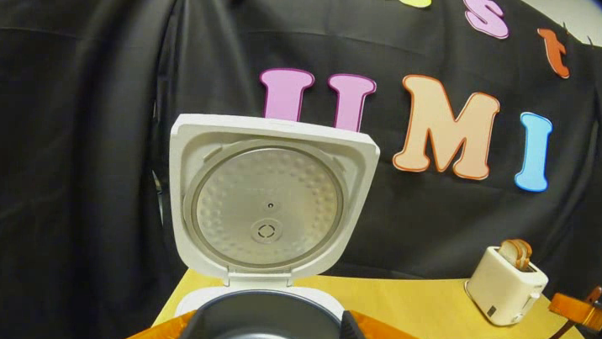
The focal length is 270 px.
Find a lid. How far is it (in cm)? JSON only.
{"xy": [271, 177], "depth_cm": 28.4}
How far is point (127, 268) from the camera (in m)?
0.634
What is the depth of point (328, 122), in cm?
65.2
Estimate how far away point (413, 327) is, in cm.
46.3
